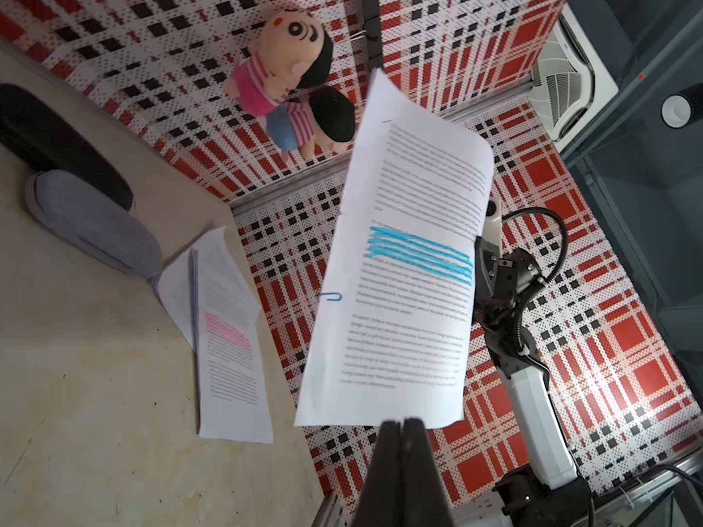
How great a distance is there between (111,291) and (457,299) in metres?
0.41

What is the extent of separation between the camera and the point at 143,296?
19.09 inches

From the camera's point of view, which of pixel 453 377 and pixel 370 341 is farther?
pixel 453 377

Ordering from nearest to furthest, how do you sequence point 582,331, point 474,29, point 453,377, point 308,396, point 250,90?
point 308,396 < point 453,377 < point 250,90 < point 474,29 < point 582,331

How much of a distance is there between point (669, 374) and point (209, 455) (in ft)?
3.44

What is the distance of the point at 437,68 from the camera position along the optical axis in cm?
75.3

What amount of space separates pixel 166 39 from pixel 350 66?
31.5cm

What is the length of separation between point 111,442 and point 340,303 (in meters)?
0.27

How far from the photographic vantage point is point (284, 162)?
2.973ft

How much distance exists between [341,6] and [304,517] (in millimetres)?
865

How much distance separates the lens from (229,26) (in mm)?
542

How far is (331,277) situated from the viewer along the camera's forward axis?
0.28 metres

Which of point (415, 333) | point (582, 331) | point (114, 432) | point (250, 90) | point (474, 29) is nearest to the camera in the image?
point (415, 333)

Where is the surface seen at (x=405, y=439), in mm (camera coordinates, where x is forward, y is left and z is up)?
(85, -14, -42)

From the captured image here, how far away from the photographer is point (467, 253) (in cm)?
34.0

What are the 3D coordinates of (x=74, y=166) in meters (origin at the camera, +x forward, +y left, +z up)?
(0.415, 0.304, 0.103)

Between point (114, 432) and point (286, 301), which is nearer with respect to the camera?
point (114, 432)

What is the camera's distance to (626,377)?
771 millimetres

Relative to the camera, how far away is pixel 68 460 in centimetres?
32.4

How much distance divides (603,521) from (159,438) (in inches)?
37.08

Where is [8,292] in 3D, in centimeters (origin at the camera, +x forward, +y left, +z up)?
(33.3, 29.1, -2.2)

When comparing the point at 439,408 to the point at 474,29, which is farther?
the point at 474,29

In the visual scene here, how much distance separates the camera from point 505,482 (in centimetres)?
52.3
